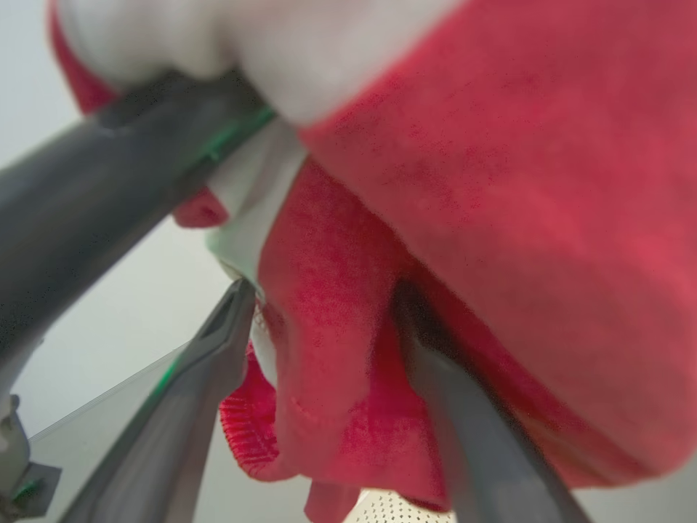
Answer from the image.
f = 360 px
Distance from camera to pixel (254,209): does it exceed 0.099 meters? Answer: no
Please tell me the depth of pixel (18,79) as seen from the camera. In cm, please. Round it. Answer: 45 centimeters
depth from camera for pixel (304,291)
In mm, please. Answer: 79 millimeters
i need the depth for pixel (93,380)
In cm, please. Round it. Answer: 60 centimeters
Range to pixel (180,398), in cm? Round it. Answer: 6 centimeters
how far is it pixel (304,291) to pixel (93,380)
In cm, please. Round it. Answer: 72 centimeters
